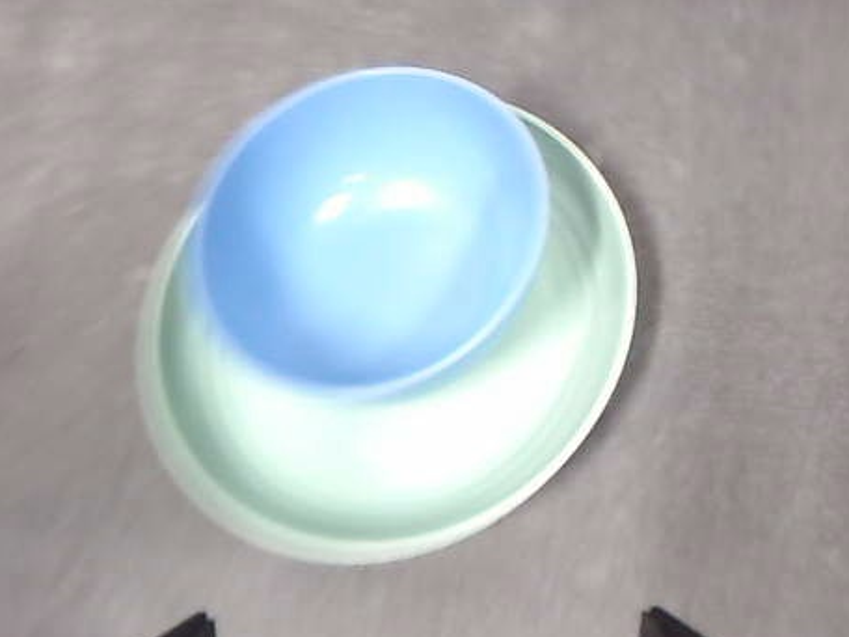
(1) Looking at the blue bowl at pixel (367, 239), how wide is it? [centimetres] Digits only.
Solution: 13.8
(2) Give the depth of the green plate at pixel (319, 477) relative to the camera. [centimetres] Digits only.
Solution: 34.3
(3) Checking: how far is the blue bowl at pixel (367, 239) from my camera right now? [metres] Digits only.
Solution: 0.374
